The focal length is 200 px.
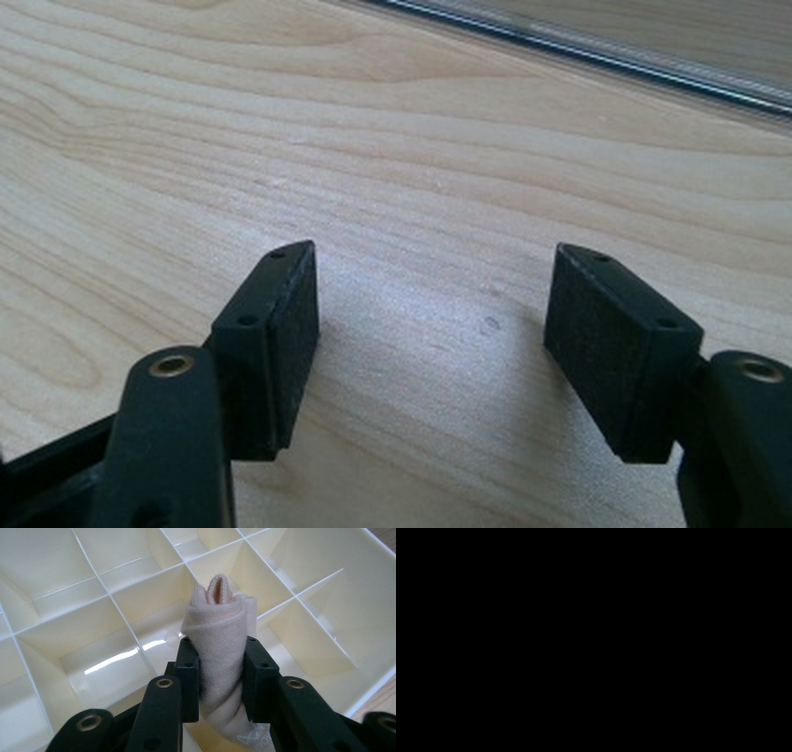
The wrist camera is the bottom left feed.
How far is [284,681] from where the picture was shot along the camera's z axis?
0.229 ft

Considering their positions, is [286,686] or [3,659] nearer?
[286,686]

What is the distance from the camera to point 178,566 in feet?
0.47

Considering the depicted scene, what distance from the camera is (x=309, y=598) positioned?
0.20m

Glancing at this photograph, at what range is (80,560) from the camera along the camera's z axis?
0.17m

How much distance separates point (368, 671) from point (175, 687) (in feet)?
0.40

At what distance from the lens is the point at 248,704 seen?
0.08 metres

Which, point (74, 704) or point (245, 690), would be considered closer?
point (245, 690)

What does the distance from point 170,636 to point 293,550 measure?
0.14 meters

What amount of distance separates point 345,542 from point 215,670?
15.6cm

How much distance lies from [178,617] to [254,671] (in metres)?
0.12

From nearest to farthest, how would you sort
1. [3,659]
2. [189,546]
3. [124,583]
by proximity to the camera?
[3,659] < [124,583] < [189,546]

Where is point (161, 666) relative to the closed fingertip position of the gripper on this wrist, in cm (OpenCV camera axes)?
(-3.9, 1.4, 4.9)

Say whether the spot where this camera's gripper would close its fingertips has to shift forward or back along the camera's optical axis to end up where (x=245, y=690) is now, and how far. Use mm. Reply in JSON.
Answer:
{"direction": "back", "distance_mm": 28}

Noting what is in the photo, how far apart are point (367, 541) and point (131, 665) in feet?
0.64

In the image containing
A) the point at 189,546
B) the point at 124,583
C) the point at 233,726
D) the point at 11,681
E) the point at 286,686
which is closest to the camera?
the point at 286,686

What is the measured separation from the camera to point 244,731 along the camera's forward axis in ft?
0.28

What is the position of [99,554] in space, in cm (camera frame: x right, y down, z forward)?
(-8.4, -7.3, 17.2)

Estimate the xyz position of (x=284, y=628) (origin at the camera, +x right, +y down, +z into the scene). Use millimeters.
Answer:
(74, -10, 175)

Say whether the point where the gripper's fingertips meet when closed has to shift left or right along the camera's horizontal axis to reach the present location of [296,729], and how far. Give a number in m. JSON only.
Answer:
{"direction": "right", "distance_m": 0.017}

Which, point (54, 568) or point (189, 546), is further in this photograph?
point (189, 546)

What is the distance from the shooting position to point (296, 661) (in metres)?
0.18

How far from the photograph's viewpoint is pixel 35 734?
13.6 cm

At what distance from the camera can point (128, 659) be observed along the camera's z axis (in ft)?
0.53

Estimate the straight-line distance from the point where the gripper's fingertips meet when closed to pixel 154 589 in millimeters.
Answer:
73

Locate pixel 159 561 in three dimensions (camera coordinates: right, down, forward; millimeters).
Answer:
(-36, -74, 189)
